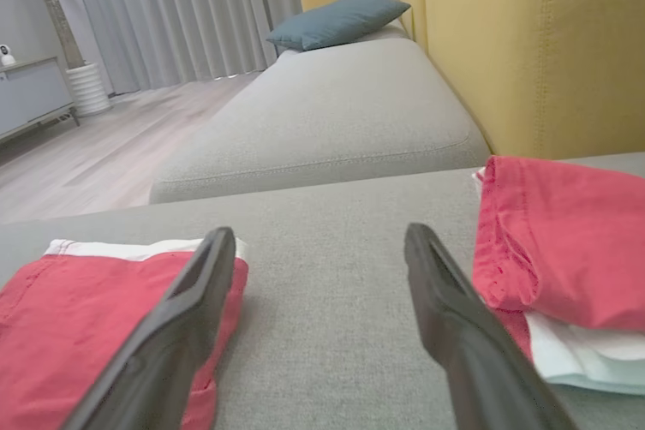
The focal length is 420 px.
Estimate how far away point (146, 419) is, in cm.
6.1
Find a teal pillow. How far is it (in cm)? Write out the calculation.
Position in the image: (345, 20)
Edge pixels: (275, 44), (401, 2)
Size in the image = sqrt((401 - 275)^2 + (44 - 2)^2) = 133 px
True size ≈ 54.6 cm
Depth = focal length * true size / size in the image = 420 * 54.6 / 133 = 172.4 cm
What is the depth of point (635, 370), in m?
0.18
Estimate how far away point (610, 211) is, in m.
0.24
